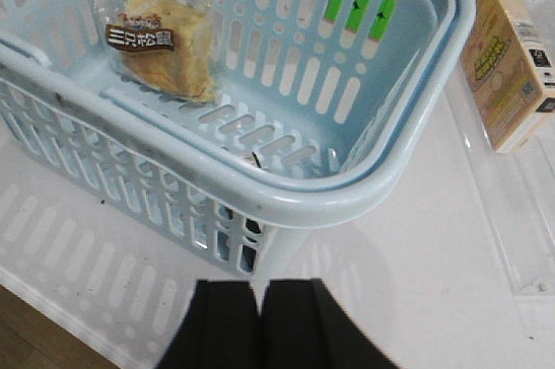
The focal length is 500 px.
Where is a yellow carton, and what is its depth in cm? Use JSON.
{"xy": [513, 80], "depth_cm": 45.4}
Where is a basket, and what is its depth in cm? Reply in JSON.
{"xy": [338, 60], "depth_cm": 40.7}
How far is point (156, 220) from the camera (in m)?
0.38
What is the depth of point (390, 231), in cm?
43.0
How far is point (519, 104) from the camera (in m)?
0.45
